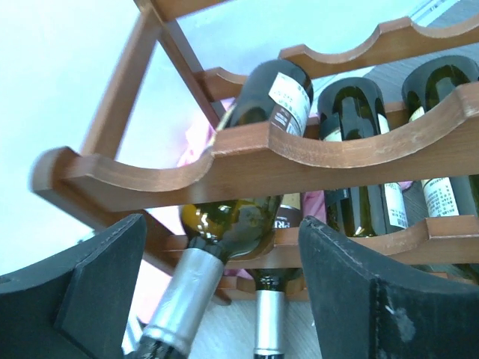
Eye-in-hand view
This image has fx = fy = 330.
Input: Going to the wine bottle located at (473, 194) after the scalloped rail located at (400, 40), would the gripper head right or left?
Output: right
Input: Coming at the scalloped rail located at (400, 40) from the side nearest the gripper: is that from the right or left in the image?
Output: left
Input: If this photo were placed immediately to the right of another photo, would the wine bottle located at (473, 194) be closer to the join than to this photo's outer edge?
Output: no
